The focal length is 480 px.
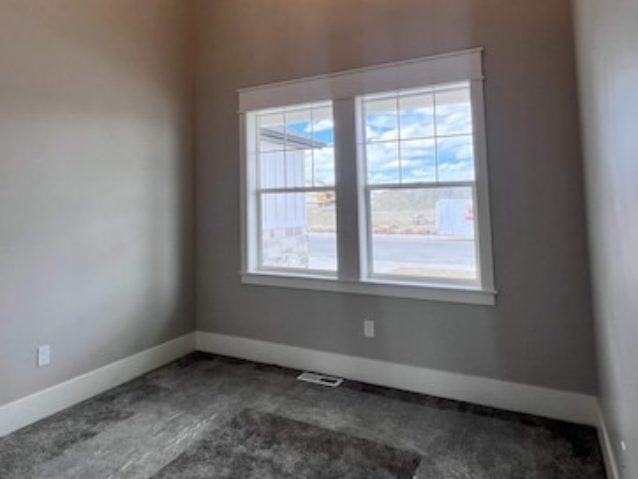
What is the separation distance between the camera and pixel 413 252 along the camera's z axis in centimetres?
370

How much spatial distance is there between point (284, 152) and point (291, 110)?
0.37 metres

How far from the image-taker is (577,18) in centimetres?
269

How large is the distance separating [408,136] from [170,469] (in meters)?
2.62

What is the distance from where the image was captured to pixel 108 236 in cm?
359

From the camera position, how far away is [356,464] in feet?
8.95

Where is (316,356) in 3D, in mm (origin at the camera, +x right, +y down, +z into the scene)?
(-41, 891, 4001)

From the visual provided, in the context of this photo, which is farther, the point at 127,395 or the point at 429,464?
the point at 127,395

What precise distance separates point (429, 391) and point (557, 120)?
6.61 ft

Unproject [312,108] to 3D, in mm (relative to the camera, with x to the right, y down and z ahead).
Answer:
(-60, -1110, 3902)

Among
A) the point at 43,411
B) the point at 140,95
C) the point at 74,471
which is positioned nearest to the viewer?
the point at 74,471

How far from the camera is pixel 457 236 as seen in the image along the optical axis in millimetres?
3538

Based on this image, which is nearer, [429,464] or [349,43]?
[429,464]

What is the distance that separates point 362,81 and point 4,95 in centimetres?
248

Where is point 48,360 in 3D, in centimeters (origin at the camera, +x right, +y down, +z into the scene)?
(-180, 78, 320)

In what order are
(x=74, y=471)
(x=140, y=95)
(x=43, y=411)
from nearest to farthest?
(x=74, y=471)
(x=43, y=411)
(x=140, y=95)

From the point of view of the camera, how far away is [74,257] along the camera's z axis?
334cm

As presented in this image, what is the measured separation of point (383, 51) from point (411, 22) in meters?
0.29

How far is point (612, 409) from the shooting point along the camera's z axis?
2.44 meters

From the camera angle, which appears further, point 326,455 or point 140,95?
point 140,95

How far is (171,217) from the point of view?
13.8 feet

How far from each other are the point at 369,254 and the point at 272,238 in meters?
0.91

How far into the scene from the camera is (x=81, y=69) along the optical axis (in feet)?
10.7
